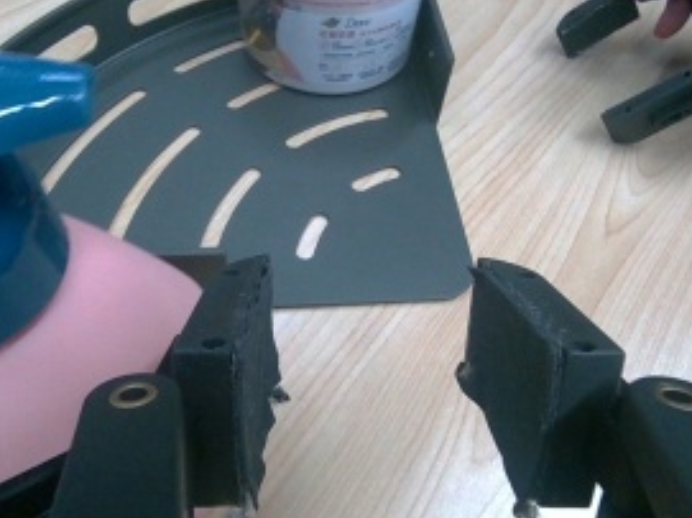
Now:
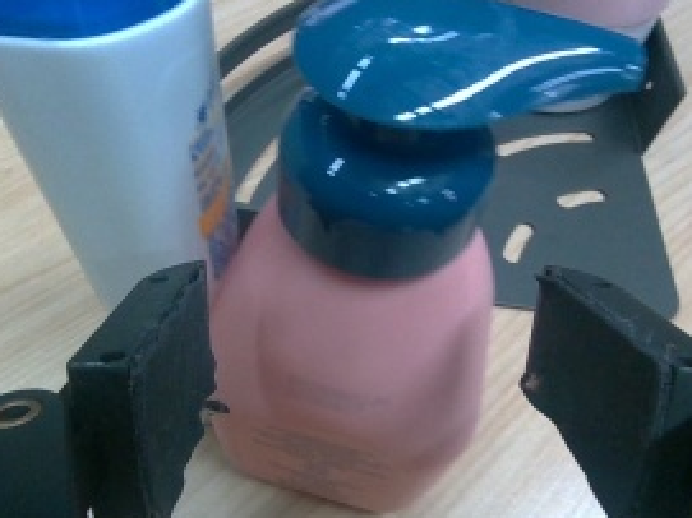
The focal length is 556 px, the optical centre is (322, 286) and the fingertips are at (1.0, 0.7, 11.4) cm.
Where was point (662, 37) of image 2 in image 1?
[432, 2]
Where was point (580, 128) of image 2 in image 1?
[375, 105]
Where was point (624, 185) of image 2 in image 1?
[419, 157]
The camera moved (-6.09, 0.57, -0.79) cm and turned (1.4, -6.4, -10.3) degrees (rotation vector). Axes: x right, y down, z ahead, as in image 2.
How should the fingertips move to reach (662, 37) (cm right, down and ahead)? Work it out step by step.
In image 1: (432, 2)
Lens distortion: small
Without the rotation = (432, 2) rotated by (-1.4, 6.4, 10.3) degrees = (546, 40)
Disparity in x = 546 - 662 = -116 px
Pixels from centre = 546 - 322 = 224 px
Depth = (focal length * move right - pixels from centre * move ahead) / disparity = (556 * (-6.09) - 224 * (-0.79)) / (-116) = (-3386.04 - (-176.96)) / (-116) = -3209.08 / (-116) = 27.7 cm
Right of the camera: about 17.2 cm
Down from the camera: about -12.6 cm
From the fingertips = (right, down, depth) - fingertips = (17.2, -12.6, 27.7) - (1.0, 0.7, 11.4) = (16.2, -13.3, 16.3) cm
Would the fingertips close on that exact spot? no
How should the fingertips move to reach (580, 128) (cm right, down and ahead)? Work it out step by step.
In image 1: (375, 105)
Lens distortion: small
Without the rotation = (375, 105) rotated by (-1.4, 6.4, 10.3) degrees = (469, 134)
Disparity in x = 469 - 580 = -111 px
Pixels from centre = 469 - 322 = 147 px
Depth = (focal length * move right - pixels from centre * move ahead) / disparity = (556 * (-6.09) - 147 * (-0.79)) / (-111) = (-3386.04 - (-116.13)) / (-111) = -3269.91 / (-111) = 29.5 cm
Right of the camera = (x - centre x) * depth / focal length = (580 - 322) * 29.5 / 556 = 13.7 cm
Down from the camera = (y - centre y) * depth / focal length = (128 - 286) * 29.5 / 556 = -8.4 cm
From the fingertips = (right, down, depth) - fingertips = (13.7, -8.4, 29.5) - (1.0, 0.7, 11.4) = (12.7, -9.1, 18.1) cm
Would the fingertips close on that exact spot? no
